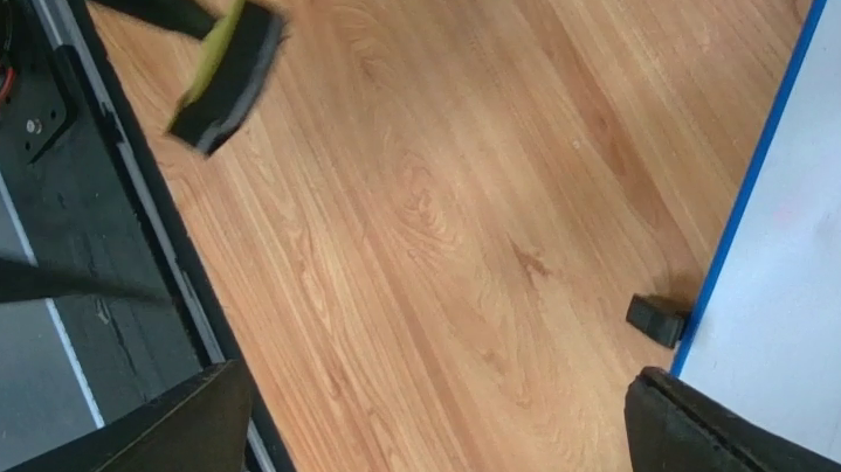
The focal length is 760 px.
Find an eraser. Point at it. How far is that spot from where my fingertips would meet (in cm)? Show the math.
Where the fingertips would meet: pixel (433, 380), depth ≈ 14.9 cm
Eraser: pixel (225, 68), depth ≈ 21.9 cm
Ahead = object depth − fingertip depth = 21.9 − 14.9 = 7.0 cm
Right of the fingertips ≈ -6.1 cm
Down from the fingertips ≈ -8.3 cm
Distance = √(ahead² + right² + down²) = √(7.0² + (-6.1)² + (-8.3)²) = 12.5 cm
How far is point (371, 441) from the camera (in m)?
0.432
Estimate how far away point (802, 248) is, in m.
0.266
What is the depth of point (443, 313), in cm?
39.5
